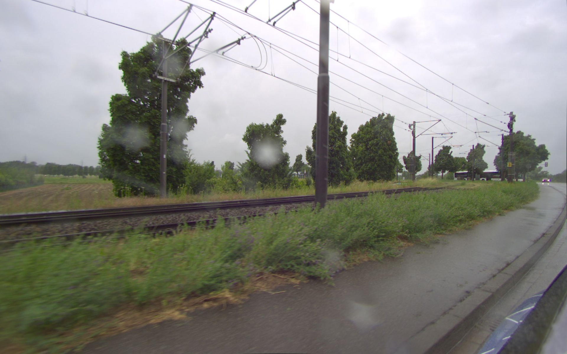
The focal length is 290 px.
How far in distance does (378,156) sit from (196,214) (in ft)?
104

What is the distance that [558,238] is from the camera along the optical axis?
7.14m

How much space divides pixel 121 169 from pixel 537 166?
173 ft

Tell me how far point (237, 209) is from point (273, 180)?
577 inches

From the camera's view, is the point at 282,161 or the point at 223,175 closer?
the point at 282,161

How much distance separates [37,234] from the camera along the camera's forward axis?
625 centimetres

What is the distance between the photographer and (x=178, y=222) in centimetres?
760

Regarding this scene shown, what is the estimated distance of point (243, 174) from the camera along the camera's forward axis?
968 inches

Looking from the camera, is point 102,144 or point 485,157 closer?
point 102,144

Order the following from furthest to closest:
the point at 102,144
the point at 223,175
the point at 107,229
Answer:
the point at 223,175 > the point at 102,144 > the point at 107,229

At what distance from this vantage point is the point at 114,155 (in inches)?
593

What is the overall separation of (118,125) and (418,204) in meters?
15.2

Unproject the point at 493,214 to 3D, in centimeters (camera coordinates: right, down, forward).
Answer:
(684, 126, 938)

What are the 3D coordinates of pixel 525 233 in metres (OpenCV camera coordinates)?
(5.74, 1.35, 6.85)

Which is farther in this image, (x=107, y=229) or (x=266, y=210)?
(x=266, y=210)

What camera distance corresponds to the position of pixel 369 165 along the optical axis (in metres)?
37.1

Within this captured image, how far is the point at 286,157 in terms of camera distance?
23.3 metres

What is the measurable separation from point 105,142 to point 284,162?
1261 centimetres

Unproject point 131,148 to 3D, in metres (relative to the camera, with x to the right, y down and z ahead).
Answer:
(-7.58, -1.25, 15.00)

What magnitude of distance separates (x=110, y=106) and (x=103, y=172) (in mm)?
3790

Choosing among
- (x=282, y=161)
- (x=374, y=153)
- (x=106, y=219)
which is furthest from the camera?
(x=374, y=153)

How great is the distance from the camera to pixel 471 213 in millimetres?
7933

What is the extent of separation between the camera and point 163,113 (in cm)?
1583
